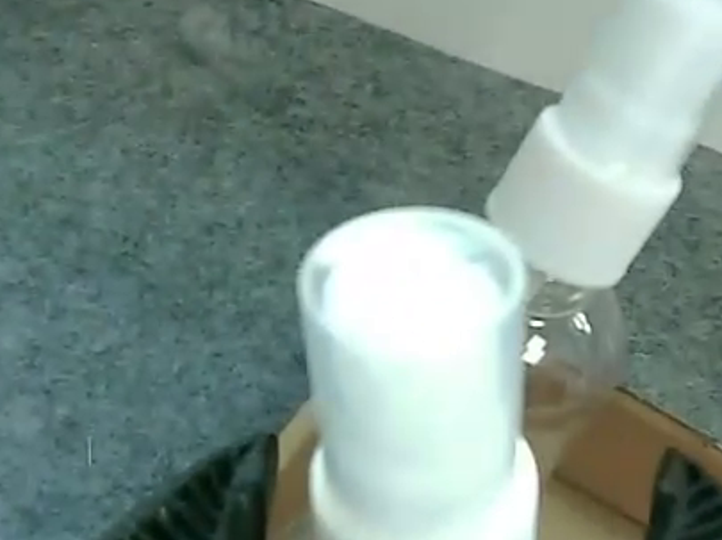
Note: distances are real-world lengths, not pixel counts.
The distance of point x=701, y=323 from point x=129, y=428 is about 0.174 meters.
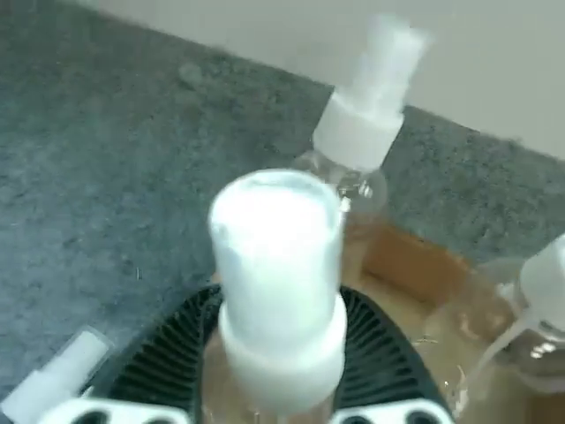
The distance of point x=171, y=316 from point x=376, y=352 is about 0.049 meters.
